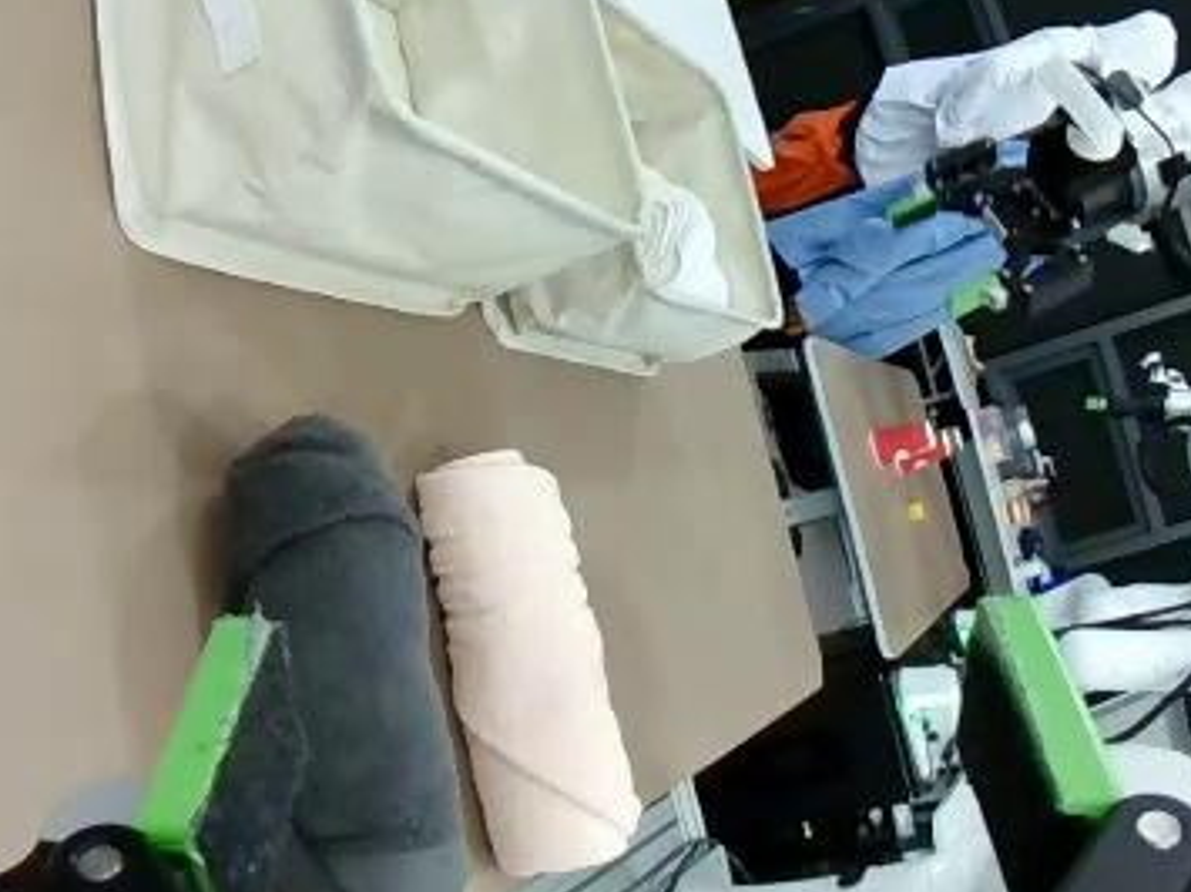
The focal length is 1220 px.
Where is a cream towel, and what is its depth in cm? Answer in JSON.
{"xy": [528, 658], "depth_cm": 57.2}
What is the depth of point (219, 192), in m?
0.479
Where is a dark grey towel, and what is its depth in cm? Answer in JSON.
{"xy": [337, 685], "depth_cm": 42.7}
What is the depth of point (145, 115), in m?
0.483
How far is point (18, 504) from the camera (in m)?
0.384
